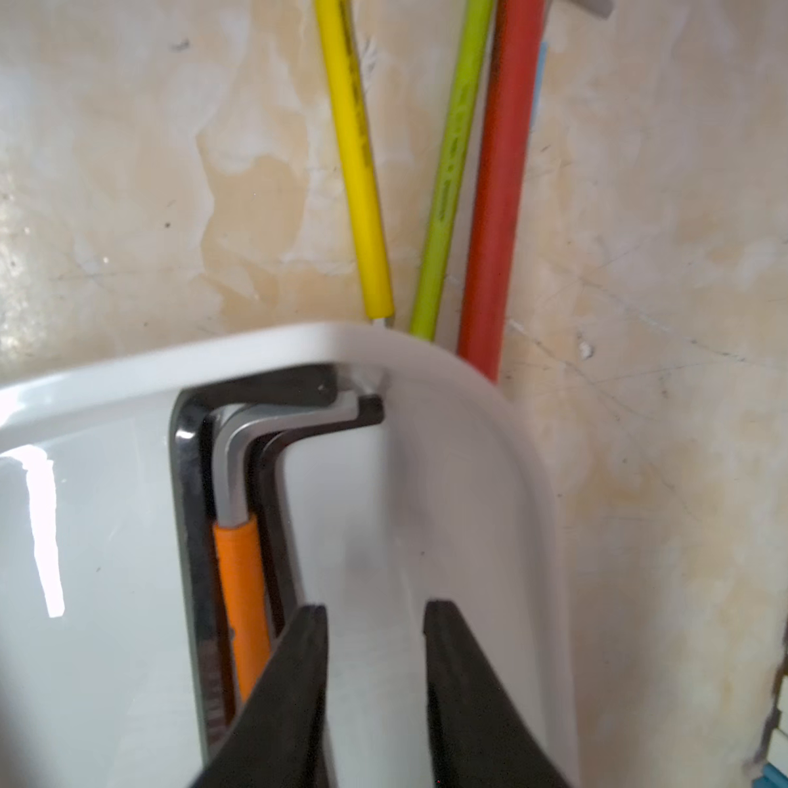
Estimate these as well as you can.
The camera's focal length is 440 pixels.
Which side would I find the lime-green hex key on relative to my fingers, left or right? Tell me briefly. Relative to the end effector, the lime-green hex key falls on the right.
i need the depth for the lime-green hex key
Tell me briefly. From the viewpoint of this photo, the lime-green hex key is 0.142 m away.
